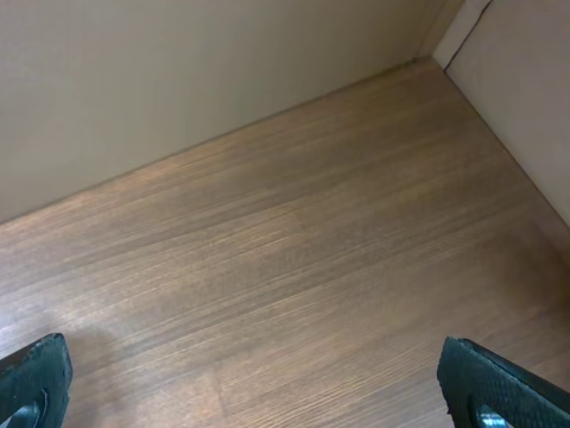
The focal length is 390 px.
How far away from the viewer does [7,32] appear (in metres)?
0.29

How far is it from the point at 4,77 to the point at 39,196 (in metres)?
0.20

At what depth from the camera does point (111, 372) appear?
0.44m

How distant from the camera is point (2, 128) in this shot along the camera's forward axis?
36.6cm

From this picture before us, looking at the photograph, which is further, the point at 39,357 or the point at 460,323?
the point at 460,323

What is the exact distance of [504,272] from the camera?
501 mm

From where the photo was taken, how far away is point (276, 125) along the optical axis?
1.868 feet

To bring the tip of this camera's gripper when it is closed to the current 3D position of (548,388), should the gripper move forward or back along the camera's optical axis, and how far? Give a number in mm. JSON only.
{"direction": "back", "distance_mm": 25}

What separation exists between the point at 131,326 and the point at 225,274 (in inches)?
5.07

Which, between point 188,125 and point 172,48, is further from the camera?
point 188,125

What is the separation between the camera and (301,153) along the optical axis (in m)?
0.55

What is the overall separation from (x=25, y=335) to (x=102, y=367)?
10.7 centimetres

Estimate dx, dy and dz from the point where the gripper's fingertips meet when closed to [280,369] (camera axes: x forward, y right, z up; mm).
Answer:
(351, 0, -145)

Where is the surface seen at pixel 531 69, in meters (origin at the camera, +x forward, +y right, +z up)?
(0.495, 0.308, 0.181)

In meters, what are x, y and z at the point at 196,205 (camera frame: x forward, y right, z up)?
(0.518, -0.121, 0.012)

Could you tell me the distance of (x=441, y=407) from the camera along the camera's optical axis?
1.443 feet

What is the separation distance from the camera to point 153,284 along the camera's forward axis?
47.6cm

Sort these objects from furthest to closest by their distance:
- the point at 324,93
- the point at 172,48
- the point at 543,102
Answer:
the point at 324,93, the point at 543,102, the point at 172,48

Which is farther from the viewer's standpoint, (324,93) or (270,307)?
(324,93)

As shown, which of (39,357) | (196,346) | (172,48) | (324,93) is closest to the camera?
(39,357)

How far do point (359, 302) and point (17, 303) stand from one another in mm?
426

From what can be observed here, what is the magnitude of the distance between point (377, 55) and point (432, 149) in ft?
0.51

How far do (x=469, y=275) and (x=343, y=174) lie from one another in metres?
0.21

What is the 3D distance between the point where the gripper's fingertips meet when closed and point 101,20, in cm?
33.4

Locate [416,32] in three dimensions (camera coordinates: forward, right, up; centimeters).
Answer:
(55.2, 18.5, 25.6)

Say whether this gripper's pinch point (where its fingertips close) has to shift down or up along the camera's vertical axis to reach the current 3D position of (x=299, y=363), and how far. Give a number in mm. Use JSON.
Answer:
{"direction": "down", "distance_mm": 139}

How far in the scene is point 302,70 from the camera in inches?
19.94
